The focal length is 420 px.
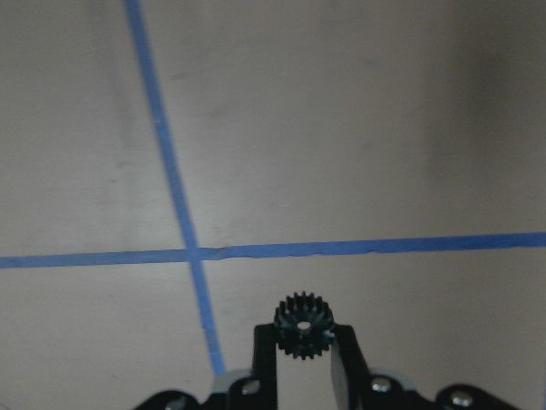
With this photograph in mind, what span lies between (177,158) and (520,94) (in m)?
0.206

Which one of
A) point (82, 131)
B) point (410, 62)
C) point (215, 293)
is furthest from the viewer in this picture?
point (215, 293)

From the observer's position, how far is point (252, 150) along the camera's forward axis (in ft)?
0.866

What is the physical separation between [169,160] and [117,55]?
0.070 m

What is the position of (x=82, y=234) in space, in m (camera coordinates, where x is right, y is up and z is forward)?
(-0.140, -0.022, 0.309)

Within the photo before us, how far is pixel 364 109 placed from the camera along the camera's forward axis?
9.60 inches

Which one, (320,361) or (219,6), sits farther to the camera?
(320,361)

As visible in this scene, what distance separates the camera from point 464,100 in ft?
0.766

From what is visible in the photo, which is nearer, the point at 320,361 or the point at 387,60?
the point at 387,60

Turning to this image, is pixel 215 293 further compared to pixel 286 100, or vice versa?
pixel 215 293

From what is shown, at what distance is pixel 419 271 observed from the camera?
10.88 inches

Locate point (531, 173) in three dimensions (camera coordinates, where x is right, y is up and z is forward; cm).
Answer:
(15.0, 1.8, 24.2)

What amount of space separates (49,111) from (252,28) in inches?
5.78

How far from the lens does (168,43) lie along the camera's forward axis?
24.8 cm

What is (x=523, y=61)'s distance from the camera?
0.221 meters

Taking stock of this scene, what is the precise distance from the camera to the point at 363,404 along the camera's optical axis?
10.6 centimetres

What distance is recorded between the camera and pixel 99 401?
0.371m

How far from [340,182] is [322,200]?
0.017 metres

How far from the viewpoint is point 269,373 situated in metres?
0.124

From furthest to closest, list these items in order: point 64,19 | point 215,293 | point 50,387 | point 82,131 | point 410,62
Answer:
point 50,387 > point 215,293 > point 82,131 > point 64,19 > point 410,62

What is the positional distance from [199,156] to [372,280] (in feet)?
0.467

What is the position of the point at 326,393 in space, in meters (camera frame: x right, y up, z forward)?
(0.042, -0.146, 0.327)

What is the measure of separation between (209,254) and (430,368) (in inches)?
7.03
